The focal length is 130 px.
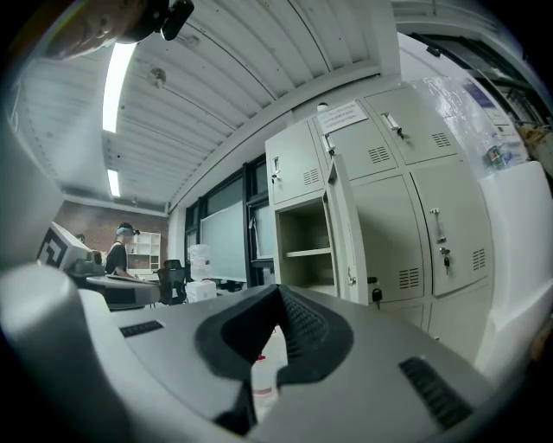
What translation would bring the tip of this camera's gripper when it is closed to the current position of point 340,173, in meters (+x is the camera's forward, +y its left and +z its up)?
(0.148, -0.141, 0.155)

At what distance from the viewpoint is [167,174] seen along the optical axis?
2.26 meters

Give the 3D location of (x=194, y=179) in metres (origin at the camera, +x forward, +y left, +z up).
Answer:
(2.422, 1.759, 0.879)

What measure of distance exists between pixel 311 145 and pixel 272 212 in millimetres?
379

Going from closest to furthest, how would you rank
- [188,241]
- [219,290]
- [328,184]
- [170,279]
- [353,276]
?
1. [353,276]
2. [328,184]
3. [170,279]
4. [219,290]
5. [188,241]

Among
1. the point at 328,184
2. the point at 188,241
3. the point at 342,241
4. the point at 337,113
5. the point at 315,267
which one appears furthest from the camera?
the point at 188,241

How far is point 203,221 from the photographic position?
2795 mm

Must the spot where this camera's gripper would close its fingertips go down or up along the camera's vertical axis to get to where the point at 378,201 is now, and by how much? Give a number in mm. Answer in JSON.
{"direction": "up", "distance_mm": 122}

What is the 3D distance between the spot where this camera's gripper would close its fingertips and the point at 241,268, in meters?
1.93

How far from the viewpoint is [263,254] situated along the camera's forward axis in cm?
164.5

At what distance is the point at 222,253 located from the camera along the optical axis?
2181mm

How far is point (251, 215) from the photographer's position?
1.78 meters

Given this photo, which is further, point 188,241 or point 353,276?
point 188,241

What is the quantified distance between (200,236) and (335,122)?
3.15m

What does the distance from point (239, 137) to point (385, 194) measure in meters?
1.95

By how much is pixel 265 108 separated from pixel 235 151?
752 millimetres

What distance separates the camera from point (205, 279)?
1449 millimetres

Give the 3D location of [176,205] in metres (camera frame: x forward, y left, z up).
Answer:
(3.276, 2.990, 0.461)

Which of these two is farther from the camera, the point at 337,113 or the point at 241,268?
the point at 241,268

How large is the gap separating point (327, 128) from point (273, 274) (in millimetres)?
1608

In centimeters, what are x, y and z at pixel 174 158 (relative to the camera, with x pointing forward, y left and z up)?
(191.4, 193.3, 115.9)

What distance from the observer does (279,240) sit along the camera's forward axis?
0.62m

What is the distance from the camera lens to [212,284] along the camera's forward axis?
145.7 centimetres

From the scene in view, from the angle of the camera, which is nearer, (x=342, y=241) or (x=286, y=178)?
(x=342, y=241)

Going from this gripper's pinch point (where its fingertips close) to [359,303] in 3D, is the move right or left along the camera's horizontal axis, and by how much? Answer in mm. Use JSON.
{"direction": "right", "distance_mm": 161}

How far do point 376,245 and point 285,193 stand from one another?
43.8 cm

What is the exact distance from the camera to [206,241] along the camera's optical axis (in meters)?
2.58
